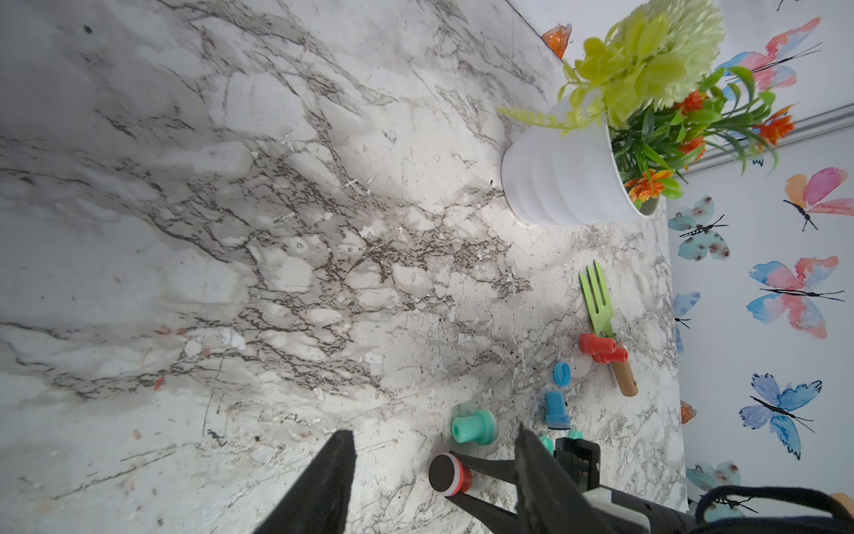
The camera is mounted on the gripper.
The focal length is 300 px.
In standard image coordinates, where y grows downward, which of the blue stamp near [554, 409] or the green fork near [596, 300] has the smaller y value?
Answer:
The green fork
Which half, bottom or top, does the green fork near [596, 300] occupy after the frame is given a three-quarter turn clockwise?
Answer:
Top
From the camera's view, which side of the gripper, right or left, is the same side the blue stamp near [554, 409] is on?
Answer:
Right
